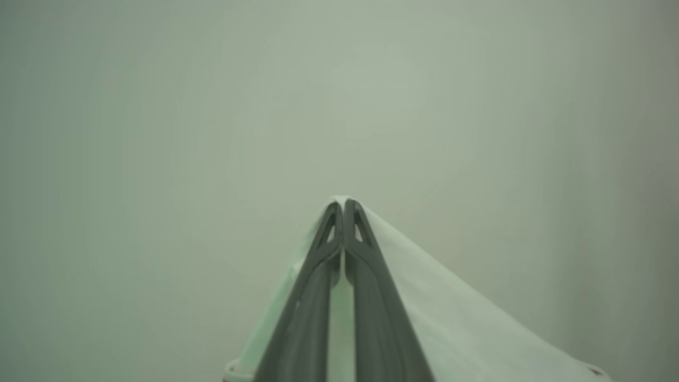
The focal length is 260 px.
Input: Checking: how far is the spot at pixel [149, 59] from the spot at pixel [103, 259]? In cm, please.
Output: ~32.3 centimeters
Input: How far is the spot at pixel [279, 140] located from the spot at pixel [160, 366]? In cm, please.
Output: ~36.8 centimeters
Input: How far off is the spot at pixel [279, 140] from whoever took this picture? In cm, please.
Output: ~45.4 centimeters
Input: The spot at pixel [562, 64] and the spot at pixel [245, 84]: distance? In cm, please.
Output: ~70.0 centimeters
Input: For this image, determine the depth of the spot at pixel [103, 259]. In cm, please.
Output: ~33.1 centimeters
Input: I want to know how far the spot at pixel [562, 64] is from the camera. In cm, please.
Output: ~57.2 centimeters
Input: Tell which is farther away: the spot at pixel [160, 366] or the spot at pixel [245, 84].
Output: The spot at pixel [245, 84]
Input: camera to the spot at pixel [149, 59] distance pls
In cm, please.
Output: ~41.1 centimeters
